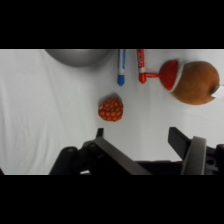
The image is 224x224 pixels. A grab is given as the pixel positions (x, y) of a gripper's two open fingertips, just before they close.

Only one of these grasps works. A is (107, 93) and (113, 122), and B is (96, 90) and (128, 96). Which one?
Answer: A

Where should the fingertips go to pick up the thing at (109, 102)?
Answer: [[94, 107], [126, 109]]

